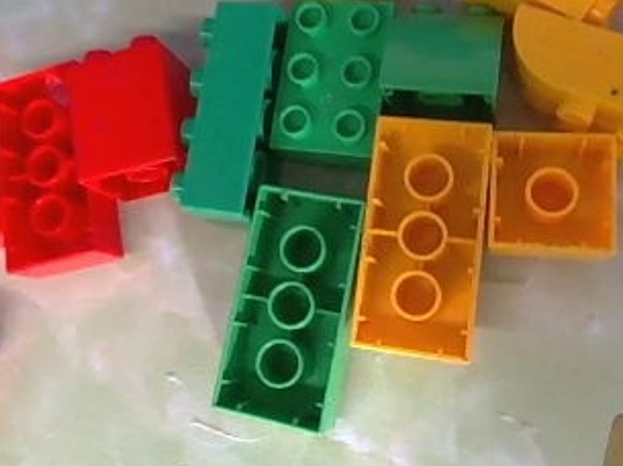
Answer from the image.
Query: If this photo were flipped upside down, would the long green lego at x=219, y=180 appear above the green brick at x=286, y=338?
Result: No
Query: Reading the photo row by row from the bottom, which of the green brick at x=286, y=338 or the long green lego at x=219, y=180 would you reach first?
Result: The green brick
